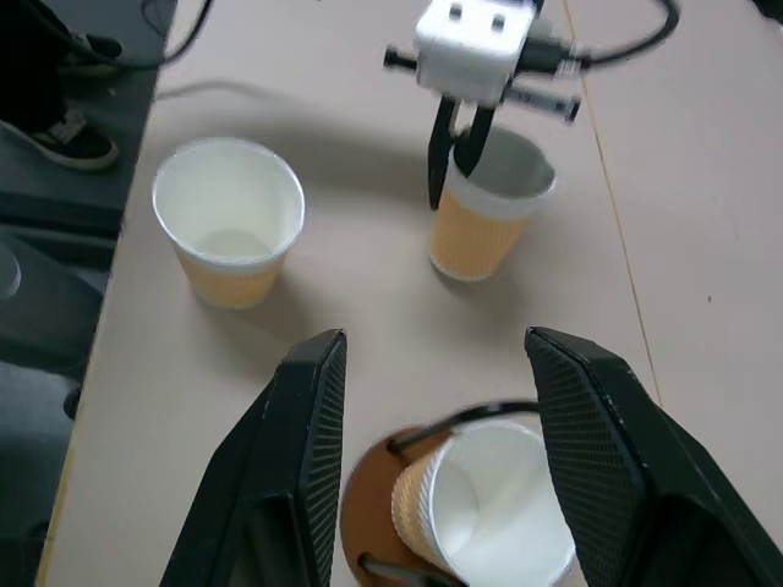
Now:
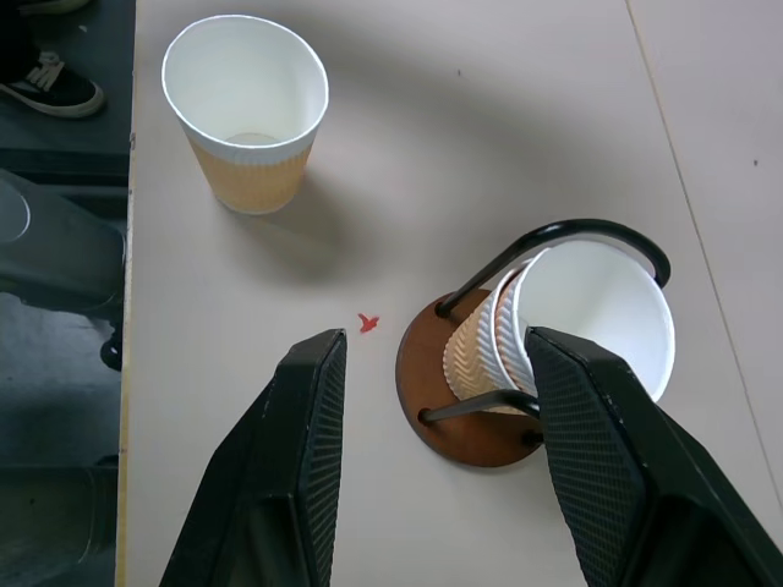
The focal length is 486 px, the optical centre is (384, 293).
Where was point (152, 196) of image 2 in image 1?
[132, 284]
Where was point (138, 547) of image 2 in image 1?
out of view
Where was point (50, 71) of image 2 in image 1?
[72, 127]
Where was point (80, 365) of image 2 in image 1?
[40, 412]
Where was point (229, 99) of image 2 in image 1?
[219, 205]
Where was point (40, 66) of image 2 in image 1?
[64, 122]
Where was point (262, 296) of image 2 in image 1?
[220, 392]
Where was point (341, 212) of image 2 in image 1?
[310, 317]
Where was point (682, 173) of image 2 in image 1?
[639, 308]
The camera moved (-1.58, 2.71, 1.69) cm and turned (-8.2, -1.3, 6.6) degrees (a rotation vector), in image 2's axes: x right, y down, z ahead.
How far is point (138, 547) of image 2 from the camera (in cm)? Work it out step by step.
Match in image 1: out of view, so can't triangulate
Depth ≈ 23.5 cm
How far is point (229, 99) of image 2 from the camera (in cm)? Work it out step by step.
Match in image 1: (219, 205)
Lens distortion: small
With the camera's turn undone = (219, 205) rotated by (8.2, 1.3, -6.6) degrees = (213, 152)
Shift in y = 152 - 99 = 53 px
Pixels from centre = 152 - 293 = -141 px
Depth = (focal length · move down - pixels from centre · move ahead) / shift = (486 · 2.71 - (-141) · 1.69) / 53 = (1317.06 - (-238.29)) / 53 = 1555.35 / 53 = 29.3 cm
